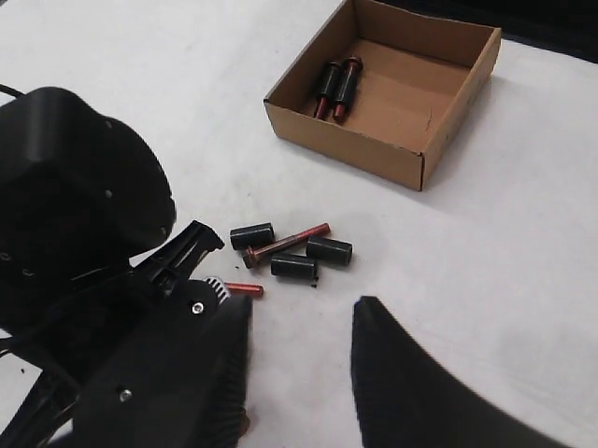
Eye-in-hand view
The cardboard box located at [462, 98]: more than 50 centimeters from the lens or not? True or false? False.
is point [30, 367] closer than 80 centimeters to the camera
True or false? True.
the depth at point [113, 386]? 17.2 centimeters.
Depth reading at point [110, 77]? 51.2 centimeters.
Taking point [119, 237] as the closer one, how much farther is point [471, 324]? 14.8 centimeters.
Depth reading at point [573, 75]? 40.1 centimeters.
